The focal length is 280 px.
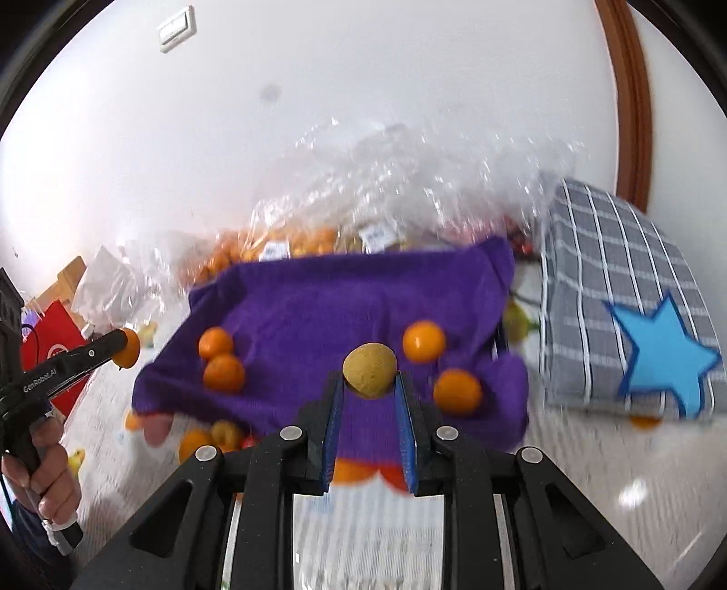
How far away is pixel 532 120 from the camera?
1.065ft

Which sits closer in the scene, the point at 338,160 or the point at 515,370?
the point at 515,370

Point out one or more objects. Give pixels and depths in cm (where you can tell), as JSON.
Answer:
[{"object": "grey-and-white checked cushion", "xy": [605, 254], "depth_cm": 22.8}, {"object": "blue star", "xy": [659, 359]}, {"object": "tan-brown round fruit", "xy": [369, 370], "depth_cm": 11.7}, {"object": "purple fleece cloth", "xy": [318, 309], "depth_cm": 30.5}]

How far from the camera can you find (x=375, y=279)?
32.0 centimetres

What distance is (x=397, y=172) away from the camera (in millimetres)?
352

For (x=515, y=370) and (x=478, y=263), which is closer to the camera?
(x=515, y=370)

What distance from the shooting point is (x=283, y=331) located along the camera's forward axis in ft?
0.937

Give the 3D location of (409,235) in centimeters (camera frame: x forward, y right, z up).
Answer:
(33.3, 5.0, 9.0)

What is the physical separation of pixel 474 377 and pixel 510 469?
116 mm

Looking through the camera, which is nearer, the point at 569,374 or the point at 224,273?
the point at 569,374

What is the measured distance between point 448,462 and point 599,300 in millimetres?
251

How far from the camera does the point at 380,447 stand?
0.158 meters

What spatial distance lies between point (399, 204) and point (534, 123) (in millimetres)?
293

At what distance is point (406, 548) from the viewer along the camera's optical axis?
0.119 meters

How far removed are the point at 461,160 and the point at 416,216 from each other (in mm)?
93

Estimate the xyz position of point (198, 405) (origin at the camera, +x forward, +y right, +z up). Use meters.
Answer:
(0.198, -0.145, -0.083)

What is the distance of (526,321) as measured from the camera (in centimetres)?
24.4

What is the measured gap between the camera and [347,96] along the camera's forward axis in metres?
0.346
